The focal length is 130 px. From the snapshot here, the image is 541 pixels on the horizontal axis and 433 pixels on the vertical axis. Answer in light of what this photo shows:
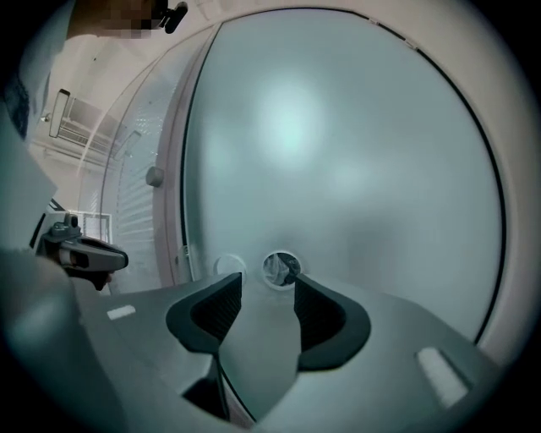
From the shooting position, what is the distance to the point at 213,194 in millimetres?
174

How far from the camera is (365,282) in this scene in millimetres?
129

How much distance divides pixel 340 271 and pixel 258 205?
13.1cm

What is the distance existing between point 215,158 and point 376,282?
286mm

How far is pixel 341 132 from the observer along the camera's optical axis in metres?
0.147

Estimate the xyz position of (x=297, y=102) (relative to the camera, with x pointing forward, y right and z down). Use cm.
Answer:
(16.1, 4.2, -17.0)

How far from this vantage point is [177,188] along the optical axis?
16.3cm

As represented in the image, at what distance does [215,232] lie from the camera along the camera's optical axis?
169 millimetres

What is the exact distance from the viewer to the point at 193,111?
0.612ft

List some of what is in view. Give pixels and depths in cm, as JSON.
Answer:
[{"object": "round fitting", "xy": [281, 269], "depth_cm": 15.0}]

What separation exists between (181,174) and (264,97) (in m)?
0.183

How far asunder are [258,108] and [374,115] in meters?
0.185

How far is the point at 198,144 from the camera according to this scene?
18.4cm

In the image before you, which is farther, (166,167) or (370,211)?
(166,167)

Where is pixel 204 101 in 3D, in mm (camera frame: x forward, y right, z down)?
(194, -133, -226)

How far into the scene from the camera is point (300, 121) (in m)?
0.158

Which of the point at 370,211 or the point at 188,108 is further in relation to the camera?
the point at 188,108
